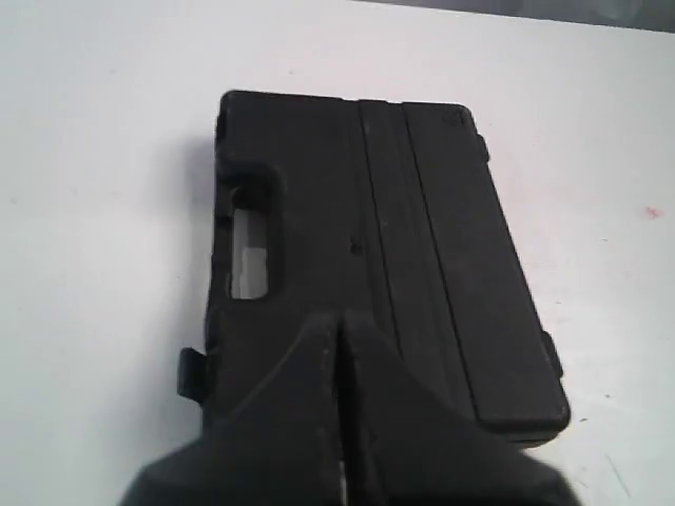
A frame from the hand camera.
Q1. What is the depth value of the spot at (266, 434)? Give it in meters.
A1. Approx. 0.067 m.

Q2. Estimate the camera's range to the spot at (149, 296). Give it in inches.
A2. Approx. 14.6 in.

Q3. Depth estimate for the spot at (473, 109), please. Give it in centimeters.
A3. Approx. 53.0 cm.

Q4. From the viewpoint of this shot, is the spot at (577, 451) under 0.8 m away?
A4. Yes.

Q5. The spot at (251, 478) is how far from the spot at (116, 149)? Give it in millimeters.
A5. Approx. 428 mm.

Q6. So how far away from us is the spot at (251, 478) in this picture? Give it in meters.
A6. Approx. 0.054 m.

